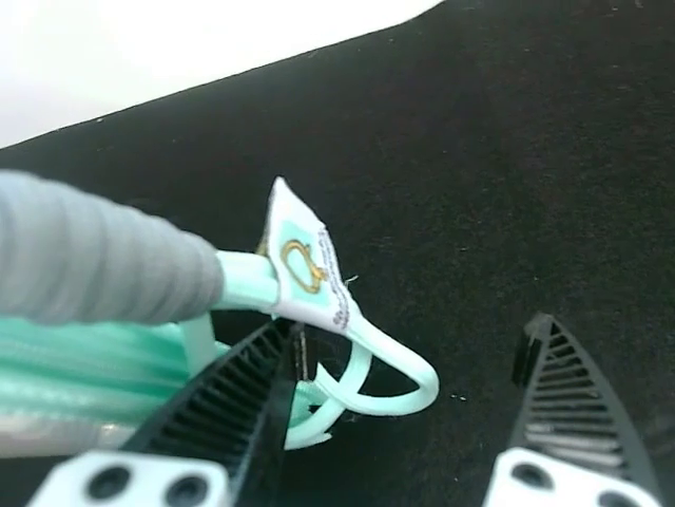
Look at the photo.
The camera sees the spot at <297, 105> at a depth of 0.330 m.
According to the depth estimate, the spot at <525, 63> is 0.286 m from the camera.
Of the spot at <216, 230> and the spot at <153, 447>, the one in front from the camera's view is the spot at <153, 447>.
